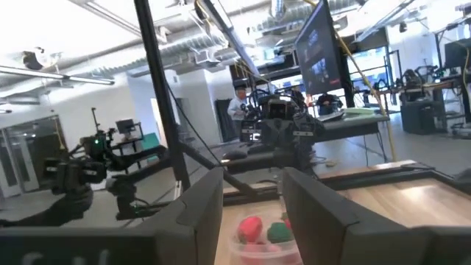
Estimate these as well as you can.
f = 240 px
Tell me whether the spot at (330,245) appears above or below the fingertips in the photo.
below
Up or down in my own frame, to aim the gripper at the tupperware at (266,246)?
down
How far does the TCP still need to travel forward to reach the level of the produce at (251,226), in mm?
approximately 294 millimeters
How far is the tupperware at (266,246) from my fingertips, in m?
approximately 0.390 meters
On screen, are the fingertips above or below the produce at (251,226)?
above
